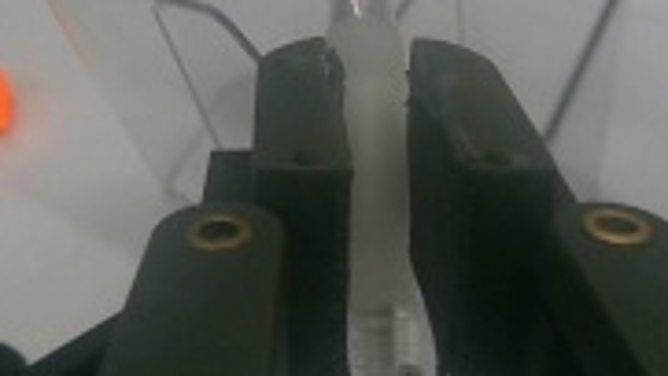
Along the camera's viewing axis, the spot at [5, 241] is 25.9 cm out.
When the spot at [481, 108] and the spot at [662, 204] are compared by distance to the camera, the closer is the spot at [481, 108].
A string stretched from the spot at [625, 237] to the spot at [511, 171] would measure 1.2 cm.
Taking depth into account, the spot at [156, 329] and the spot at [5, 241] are 21.6 cm apart.
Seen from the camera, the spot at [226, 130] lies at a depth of 19.6 cm.
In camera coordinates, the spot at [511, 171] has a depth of 7.9 cm.
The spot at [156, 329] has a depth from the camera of 6.4 cm.
